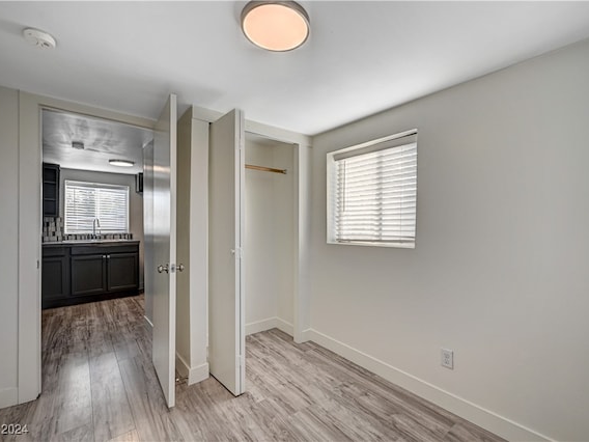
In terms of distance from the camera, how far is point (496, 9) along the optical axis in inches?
48.7

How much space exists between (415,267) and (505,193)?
30.5 inches

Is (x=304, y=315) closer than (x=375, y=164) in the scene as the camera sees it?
No

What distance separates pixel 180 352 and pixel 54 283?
308 cm

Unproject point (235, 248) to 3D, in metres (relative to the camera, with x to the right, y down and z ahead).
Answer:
(-0.42, 0.20, 2.09)

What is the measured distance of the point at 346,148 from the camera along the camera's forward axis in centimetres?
276

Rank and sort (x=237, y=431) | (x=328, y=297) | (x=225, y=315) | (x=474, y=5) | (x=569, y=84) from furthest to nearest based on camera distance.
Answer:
(x=328, y=297) > (x=225, y=315) > (x=237, y=431) > (x=569, y=84) > (x=474, y=5)

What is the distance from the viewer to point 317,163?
307 cm

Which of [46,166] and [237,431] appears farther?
[46,166]

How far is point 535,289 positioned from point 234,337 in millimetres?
1900

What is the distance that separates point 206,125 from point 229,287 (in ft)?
4.45

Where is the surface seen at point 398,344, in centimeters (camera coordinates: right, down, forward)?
(83, 98, 228)

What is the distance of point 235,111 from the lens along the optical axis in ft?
6.77

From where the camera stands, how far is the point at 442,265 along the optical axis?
6.58ft

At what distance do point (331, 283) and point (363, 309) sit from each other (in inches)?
17.4

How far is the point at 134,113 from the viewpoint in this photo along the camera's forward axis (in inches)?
99.7

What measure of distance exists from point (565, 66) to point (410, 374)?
2.17 metres

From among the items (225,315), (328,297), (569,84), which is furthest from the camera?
(328,297)

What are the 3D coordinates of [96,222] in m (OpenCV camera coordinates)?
(-3.58, 0.03, 5.36)

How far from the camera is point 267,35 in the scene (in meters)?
1.36

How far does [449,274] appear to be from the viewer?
1.97 m

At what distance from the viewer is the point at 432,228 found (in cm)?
206
